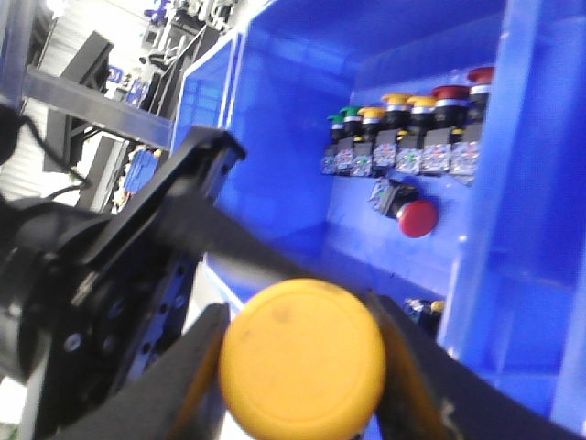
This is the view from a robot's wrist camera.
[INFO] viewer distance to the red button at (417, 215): 42.1 centimeters
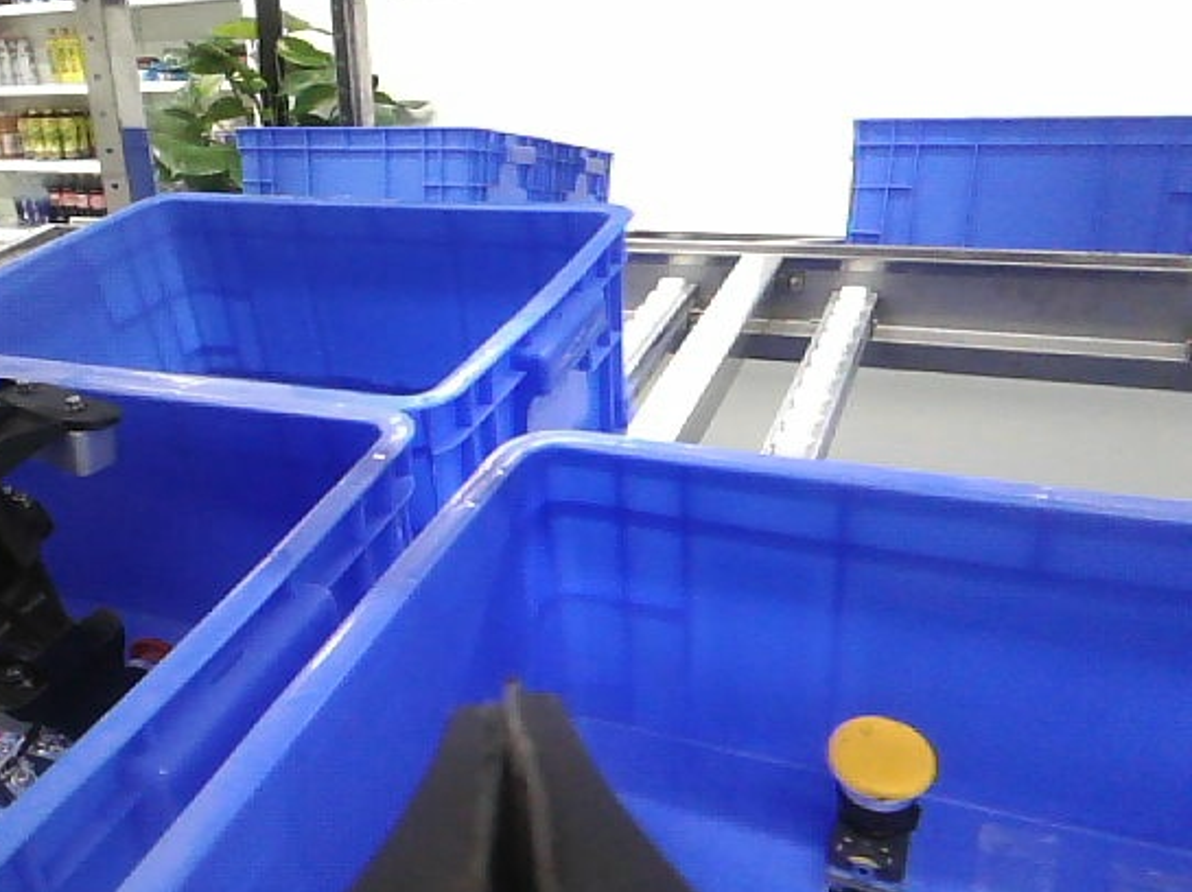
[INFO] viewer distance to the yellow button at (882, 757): 40.3 centimeters
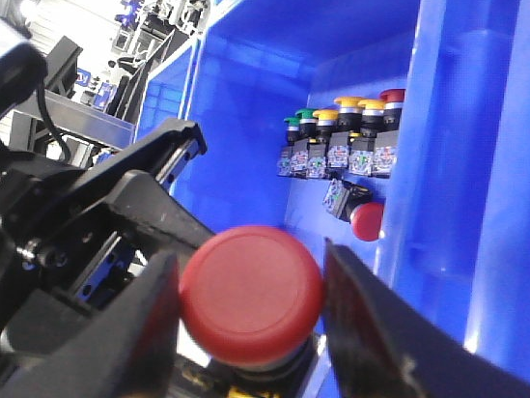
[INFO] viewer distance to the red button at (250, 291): 12.3 centimeters
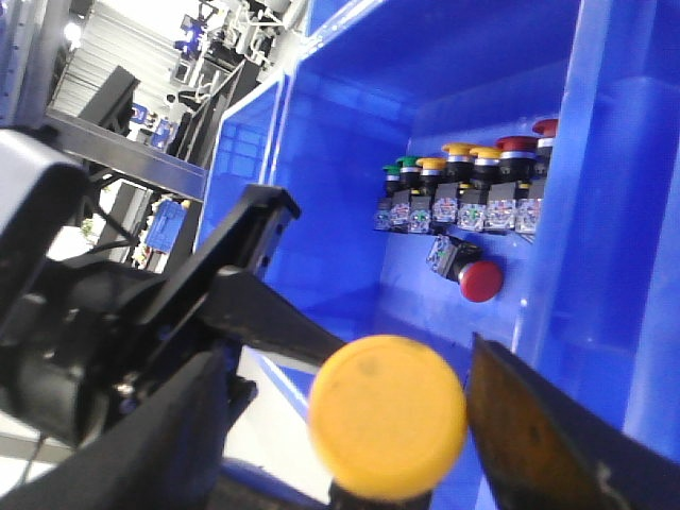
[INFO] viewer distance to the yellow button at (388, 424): 11.2 centimeters
